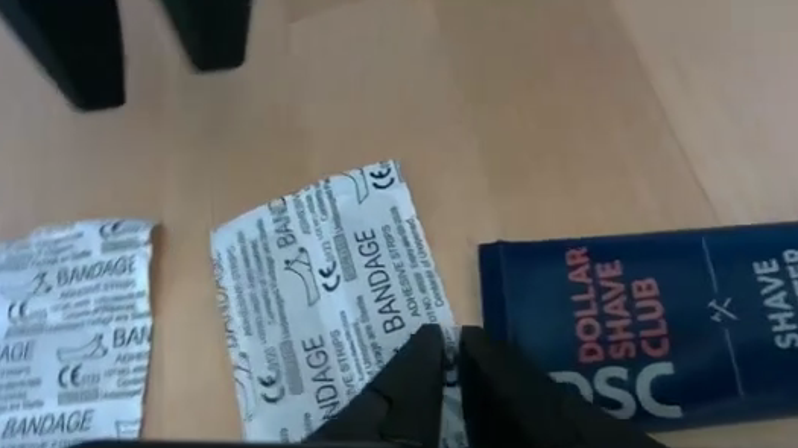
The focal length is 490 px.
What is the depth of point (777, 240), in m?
0.09
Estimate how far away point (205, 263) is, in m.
0.14
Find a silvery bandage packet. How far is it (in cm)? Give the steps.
Location: (329, 284)
Edge pixels: (227, 339), (433, 266)
Size in pixels = √((433 − 227)² + (339 − 266)²) = 219 px
True size ≈ 5.6 cm
Distance from the camera = focal length × true size / size in pixels = 490 × 5.6 / 219 = 12.5 cm
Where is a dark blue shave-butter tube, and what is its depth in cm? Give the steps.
Location: (710, 325)
Edge pixels: (681, 231), (694, 425)
Size in pixels = √((694 − 681)² + (425 − 231)²) = 194 px
True size ≈ 3.6 cm
Distance from the camera = focal length × true size / size in pixels = 490 × 3.6 / 194 = 9.1 cm
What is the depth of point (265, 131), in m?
0.15
